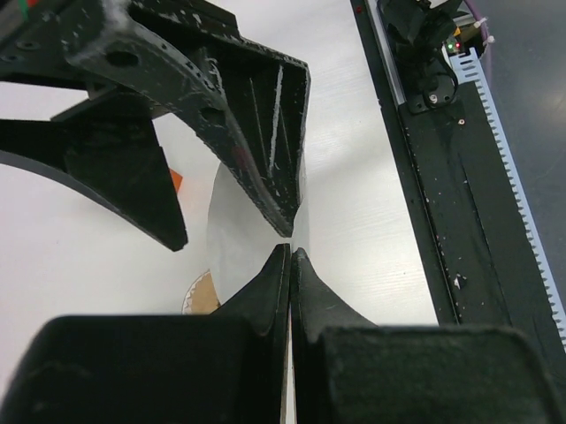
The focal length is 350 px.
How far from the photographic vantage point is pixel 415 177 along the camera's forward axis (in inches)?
19.92

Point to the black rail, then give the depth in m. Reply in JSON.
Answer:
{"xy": [442, 177], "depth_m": 0.493}

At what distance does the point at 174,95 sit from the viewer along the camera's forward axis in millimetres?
106

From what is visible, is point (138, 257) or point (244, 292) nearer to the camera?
point (244, 292)

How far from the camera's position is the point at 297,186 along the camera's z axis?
0.542 ft

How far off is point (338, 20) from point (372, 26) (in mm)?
57

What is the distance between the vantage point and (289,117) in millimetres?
162

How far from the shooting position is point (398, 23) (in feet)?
1.405

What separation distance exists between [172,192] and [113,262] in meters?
0.419

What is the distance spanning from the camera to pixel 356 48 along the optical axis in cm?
54.5

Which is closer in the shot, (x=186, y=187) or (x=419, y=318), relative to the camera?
(x=419, y=318)

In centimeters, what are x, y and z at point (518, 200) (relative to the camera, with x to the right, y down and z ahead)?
(31.9, -1.7, 47.2)

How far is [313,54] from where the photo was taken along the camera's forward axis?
55.5 cm

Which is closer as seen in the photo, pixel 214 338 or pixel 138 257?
pixel 214 338

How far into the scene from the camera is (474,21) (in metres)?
0.511

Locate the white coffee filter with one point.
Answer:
(252, 221)

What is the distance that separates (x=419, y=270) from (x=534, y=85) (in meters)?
0.313

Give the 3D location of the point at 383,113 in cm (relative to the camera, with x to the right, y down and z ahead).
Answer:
(14.6, -15.1, 52.6)

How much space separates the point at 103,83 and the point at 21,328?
605mm
